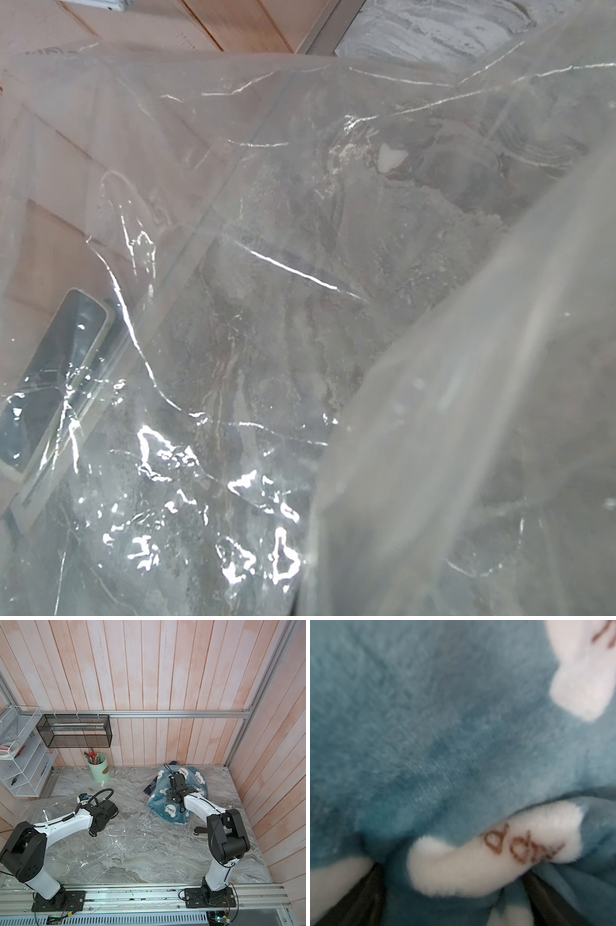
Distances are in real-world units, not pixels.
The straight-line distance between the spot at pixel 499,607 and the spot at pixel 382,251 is six inches.
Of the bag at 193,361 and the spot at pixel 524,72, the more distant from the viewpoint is the bag at 193,361.
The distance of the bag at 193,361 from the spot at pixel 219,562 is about four inches.
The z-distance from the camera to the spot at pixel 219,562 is nine inches.
